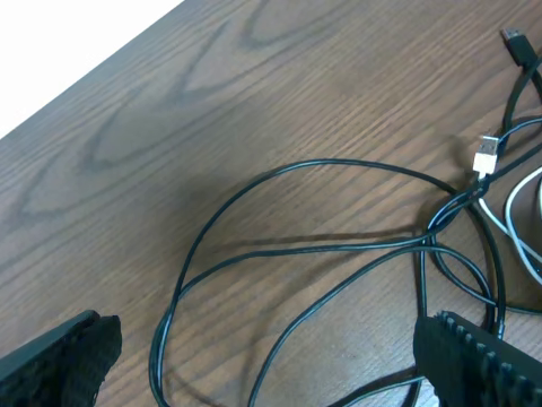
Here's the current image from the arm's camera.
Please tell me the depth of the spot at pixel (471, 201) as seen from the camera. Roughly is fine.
I'd estimate 0.28 m.
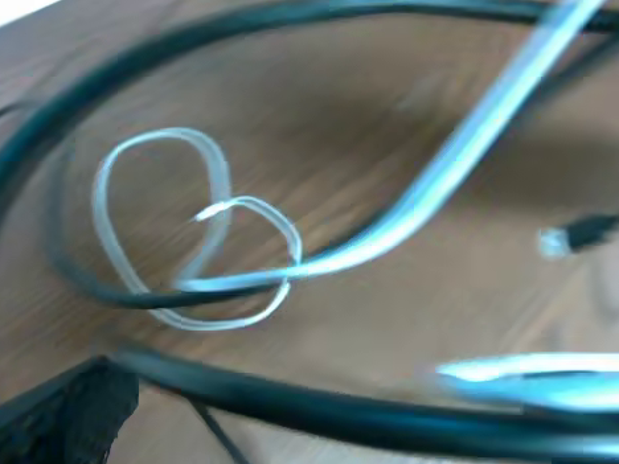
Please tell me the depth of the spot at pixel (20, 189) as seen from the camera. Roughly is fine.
I'd estimate 0.33 m.
